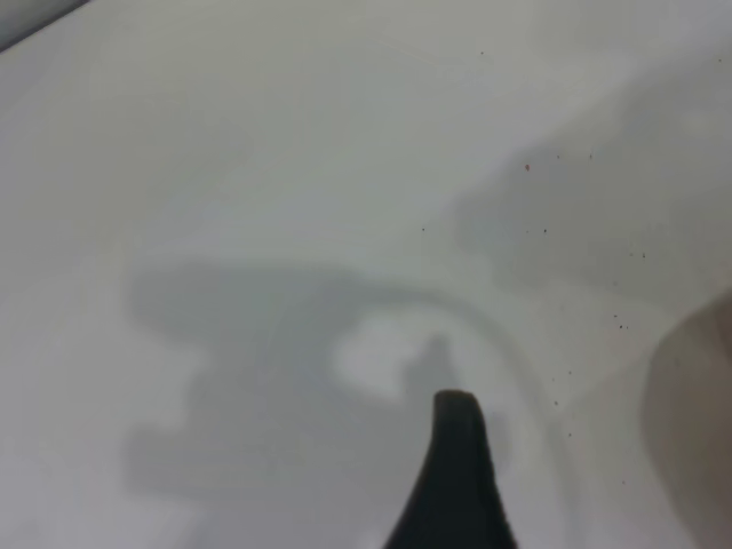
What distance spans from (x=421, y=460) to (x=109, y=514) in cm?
13.1

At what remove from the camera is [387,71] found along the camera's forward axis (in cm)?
31.8

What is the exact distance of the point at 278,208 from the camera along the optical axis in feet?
1.01

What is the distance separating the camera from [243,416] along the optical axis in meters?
0.30

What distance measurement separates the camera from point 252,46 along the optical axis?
31.3 centimetres

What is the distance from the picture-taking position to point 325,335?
30.6 cm

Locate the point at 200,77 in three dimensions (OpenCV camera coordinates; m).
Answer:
(-0.076, -0.090, 0.309)

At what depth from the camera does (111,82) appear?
0.30 meters

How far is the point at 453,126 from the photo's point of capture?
0.32 metres

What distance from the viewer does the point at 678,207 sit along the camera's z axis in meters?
0.33

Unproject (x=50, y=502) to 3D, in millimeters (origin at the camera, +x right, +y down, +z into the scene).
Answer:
(-132, 90, 289)

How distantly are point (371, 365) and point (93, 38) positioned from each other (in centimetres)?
18.6

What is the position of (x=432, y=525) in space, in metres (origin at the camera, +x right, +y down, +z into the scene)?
(0.007, 0.029, 0.085)

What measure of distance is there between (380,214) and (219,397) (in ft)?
0.35

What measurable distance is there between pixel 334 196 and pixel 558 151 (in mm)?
106

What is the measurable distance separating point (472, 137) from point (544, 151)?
0.112ft

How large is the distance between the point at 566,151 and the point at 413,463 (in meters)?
0.16

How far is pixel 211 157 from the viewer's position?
0.31 m
